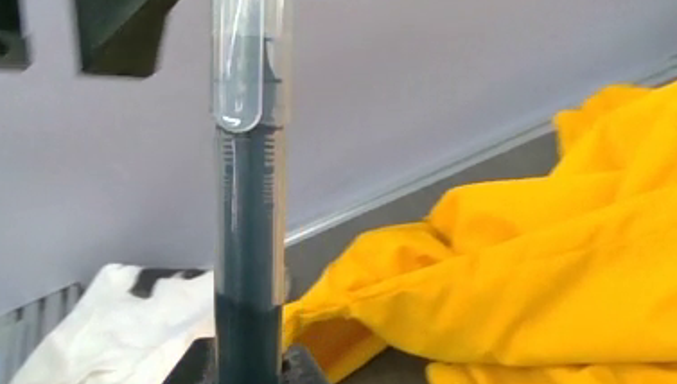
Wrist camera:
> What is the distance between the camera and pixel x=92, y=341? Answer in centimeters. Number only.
71.8
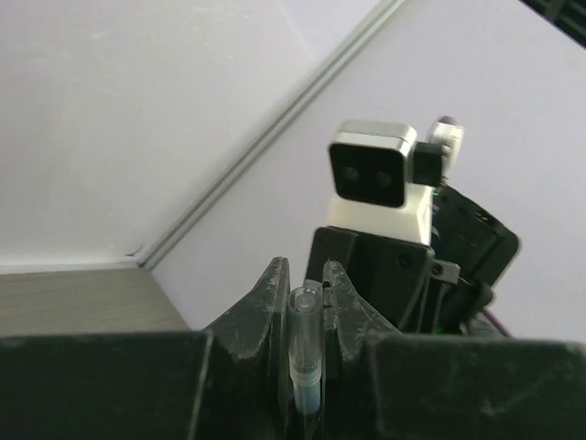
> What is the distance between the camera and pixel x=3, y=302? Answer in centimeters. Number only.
57.0
